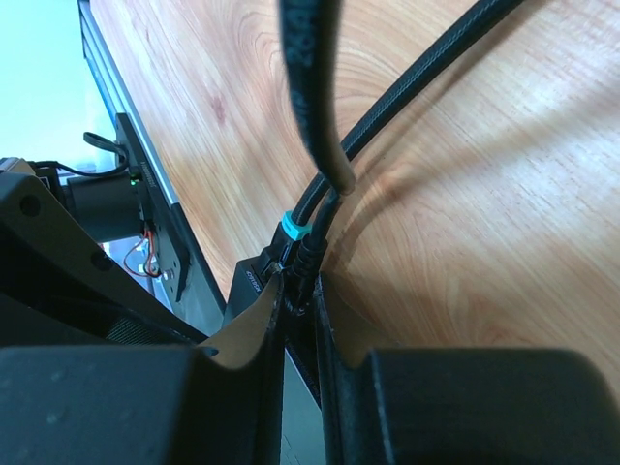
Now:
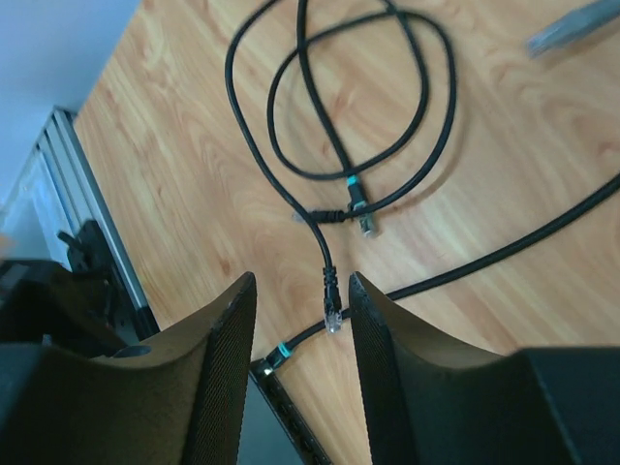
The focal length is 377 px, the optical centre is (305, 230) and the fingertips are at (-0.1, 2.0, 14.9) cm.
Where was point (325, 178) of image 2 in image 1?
out of view
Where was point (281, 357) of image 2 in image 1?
[289, 243]
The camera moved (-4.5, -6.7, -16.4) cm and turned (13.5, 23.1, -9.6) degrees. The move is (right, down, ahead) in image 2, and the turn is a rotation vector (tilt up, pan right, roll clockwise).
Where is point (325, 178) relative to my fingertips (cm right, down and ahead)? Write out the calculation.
Match in image 1: out of view, so can't triangulate
Depth by eye ~ 28.4 cm
Right of the camera = (x - centre x) * depth / focal length = (325 - 305) * 28.4 / 377 = 1.5 cm
Down from the camera = (y - centre y) * depth / focal length = (178 - 230) * 28.4 / 377 = -3.9 cm
From the fingertips = (right, down, depth) - fingertips = (1.5, -3.9, 28.4) - (-0.1, 2.0, 14.9) = (1.6, -5.9, 13.5) cm
Between the fingers? no
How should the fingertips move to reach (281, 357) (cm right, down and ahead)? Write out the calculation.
Match in image 1: (289, 243)
Lens distortion: small
Without the rotation = (289, 243) rotated by (-13.5, -23.1, 9.6) degrees = (110, 324)
Parallax in x = 110 - 281 = -171 px
Pixels from centre = 110 - 305 = -195 px
Depth = (focal length * move right - pixels from centre * move ahead) / parallax = (377 * (-4.5) - (-195) * (-16.4)) / (-171) = (-1696.5 - 3198) / (-171) = -4894.5 / (-171) = 28.6 cm
Right of the camera = (x - centre x) * depth / focal length = (281 - 305) * 28.6 / 377 = -1.8 cm
Down from the camera = (y - centre y) * depth / focal length = (357 - 230) * 28.6 / 377 = 9.6 cm
From the fingertips = (right, down, depth) - fingertips = (-1.8, 9.6, 28.6) - (-0.1, 2.0, 14.9) = (-1.7, 7.6, 13.7) cm
Between the fingers? no
